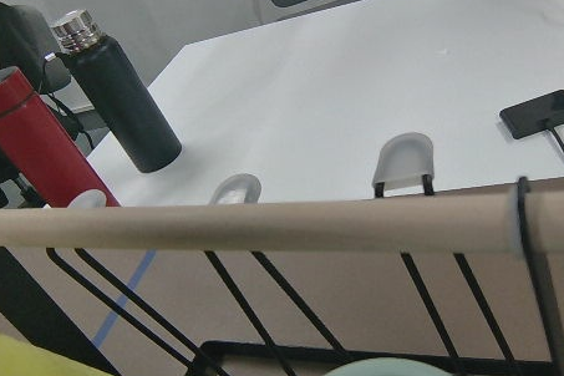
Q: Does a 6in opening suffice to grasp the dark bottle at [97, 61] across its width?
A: Yes
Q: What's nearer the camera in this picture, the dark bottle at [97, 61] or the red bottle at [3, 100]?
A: Between the dark bottle at [97, 61] and the red bottle at [3, 100], the lens is nearest to the red bottle.
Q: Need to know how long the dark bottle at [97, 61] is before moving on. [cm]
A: The longest side of the dark bottle at [97, 61] is approximately 23.1cm.
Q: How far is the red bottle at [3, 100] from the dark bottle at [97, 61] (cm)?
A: The red bottle at [3, 100] and the dark bottle at [97, 61] are 15.1cm apart.
